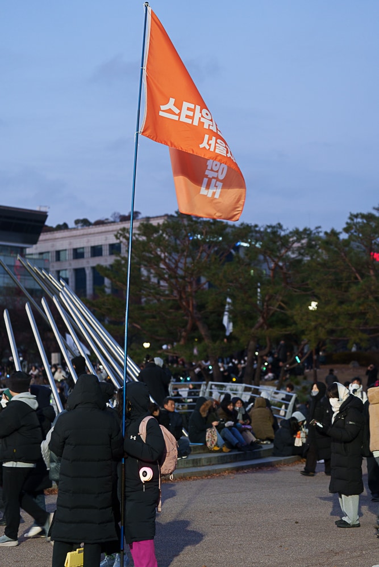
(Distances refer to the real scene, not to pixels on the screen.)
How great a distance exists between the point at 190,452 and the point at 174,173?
677 centimetres

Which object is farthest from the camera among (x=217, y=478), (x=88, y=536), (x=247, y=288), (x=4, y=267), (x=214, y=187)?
(x=247, y=288)

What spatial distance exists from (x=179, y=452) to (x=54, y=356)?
19089 mm

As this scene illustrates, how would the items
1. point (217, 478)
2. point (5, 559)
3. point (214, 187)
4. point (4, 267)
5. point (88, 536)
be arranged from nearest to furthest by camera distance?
point (88, 536) → point (5, 559) → point (214, 187) → point (217, 478) → point (4, 267)

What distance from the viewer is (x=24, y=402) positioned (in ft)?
23.3

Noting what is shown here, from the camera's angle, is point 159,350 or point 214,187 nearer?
point 214,187

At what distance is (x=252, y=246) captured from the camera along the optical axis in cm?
3070

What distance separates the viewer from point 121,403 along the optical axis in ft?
18.7

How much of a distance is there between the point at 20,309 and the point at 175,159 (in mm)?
32943

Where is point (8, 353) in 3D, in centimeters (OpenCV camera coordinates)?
(-1117, 432, 4534)

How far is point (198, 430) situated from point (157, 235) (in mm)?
18299

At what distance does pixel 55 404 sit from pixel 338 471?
7.65 metres

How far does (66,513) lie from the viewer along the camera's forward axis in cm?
494

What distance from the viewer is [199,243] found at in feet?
105

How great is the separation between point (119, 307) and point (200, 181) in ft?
79.0

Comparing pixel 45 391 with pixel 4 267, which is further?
pixel 4 267

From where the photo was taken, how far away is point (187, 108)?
7.39 metres

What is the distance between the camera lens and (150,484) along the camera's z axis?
5277 mm

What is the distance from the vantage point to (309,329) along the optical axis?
28.1 m

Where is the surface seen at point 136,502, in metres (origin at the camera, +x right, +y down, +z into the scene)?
(-0.38, 1.56, 5.23)

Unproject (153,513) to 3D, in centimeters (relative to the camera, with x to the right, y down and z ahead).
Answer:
(-26, 165, 526)

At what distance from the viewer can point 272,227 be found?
3109 cm

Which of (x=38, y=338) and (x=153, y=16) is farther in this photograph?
(x=38, y=338)
